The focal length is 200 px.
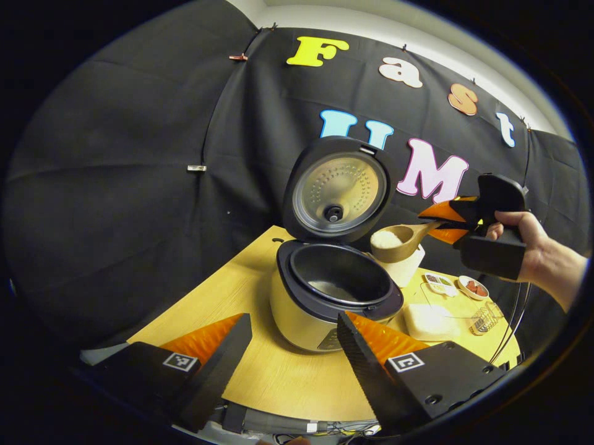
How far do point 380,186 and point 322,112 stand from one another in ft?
1.939

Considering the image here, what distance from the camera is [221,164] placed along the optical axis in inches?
33.31

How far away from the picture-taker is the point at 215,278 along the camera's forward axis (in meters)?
0.460

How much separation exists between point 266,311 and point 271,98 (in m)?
0.951

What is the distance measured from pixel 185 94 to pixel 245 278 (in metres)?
0.820

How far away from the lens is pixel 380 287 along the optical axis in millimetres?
362

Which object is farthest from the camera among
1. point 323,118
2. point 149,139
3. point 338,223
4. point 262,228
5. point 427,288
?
point 262,228

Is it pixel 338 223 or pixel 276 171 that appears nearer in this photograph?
pixel 338 223

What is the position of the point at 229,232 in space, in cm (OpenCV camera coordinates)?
(-33.9, 5.8, 95.7)

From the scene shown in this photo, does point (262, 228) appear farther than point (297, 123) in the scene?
Yes

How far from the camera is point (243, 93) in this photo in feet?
2.458

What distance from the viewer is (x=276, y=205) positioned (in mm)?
888

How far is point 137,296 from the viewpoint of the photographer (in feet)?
2.008

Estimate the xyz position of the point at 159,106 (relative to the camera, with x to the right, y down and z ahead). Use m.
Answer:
(-0.494, -0.486, 0.465)

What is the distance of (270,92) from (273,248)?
31.74 inches

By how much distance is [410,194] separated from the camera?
780 millimetres

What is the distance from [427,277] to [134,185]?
1.229 m

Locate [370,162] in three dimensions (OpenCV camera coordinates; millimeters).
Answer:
(143, -133, 348)

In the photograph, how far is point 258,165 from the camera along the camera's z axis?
2.765 ft

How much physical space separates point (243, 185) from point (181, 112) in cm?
48.5

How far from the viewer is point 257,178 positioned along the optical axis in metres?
0.871

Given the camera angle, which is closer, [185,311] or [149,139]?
[185,311]

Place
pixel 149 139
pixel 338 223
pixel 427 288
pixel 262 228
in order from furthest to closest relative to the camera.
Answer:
pixel 262 228 > pixel 427 288 > pixel 149 139 > pixel 338 223
